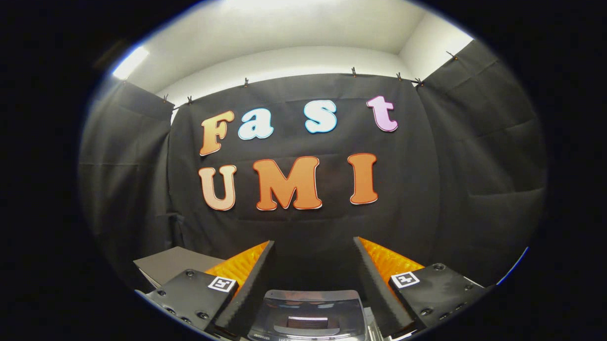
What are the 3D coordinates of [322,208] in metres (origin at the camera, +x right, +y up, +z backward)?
(0.104, -0.241, -0.865)

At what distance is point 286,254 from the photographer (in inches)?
33.37

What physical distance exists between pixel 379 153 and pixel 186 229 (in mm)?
1523

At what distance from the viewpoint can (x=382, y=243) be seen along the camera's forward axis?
79.9cm

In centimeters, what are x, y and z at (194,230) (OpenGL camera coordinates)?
(-84.9, -51.7, -92.2)

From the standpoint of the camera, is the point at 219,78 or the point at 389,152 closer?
the point at 389,152

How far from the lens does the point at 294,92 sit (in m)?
0.97

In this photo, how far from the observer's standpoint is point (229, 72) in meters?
1.12

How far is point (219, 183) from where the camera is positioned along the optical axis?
0.94 meters

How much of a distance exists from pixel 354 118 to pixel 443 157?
2.194 ft

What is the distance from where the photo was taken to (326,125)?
3.014 ft

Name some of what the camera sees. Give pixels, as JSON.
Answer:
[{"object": "washing machine", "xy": [308, 317]}]

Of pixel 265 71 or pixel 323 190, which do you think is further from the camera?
pixel 265 71

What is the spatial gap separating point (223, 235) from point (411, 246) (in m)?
1.29

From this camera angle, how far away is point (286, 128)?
0.94 m

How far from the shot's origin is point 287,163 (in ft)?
2.98

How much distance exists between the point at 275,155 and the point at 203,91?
3.644 ft
